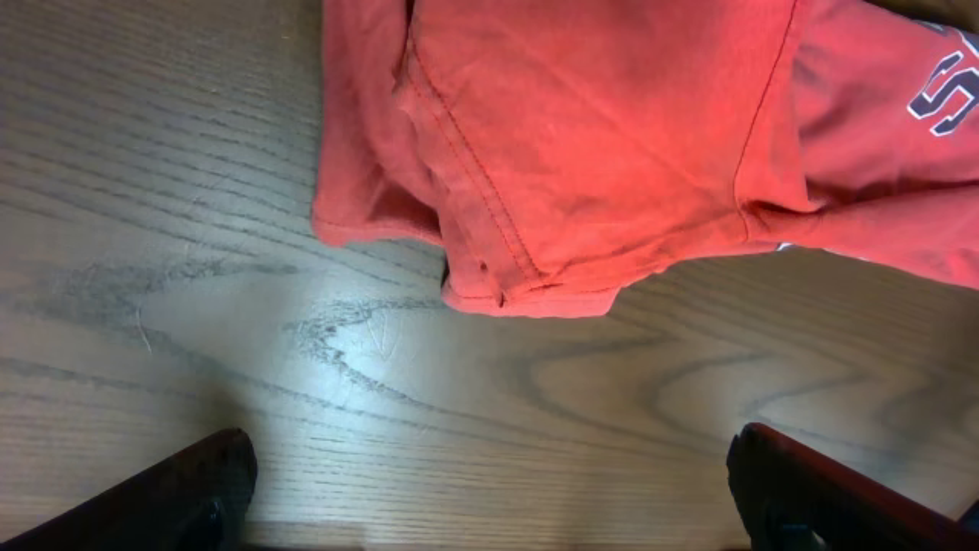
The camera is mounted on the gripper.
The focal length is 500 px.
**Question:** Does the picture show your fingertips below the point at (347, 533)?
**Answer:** No.

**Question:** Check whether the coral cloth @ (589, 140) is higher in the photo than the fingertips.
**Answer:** Yes.

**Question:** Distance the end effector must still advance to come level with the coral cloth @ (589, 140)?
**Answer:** Roughly 127mm.

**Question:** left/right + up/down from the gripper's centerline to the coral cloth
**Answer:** Right 38mm; up 35mm.

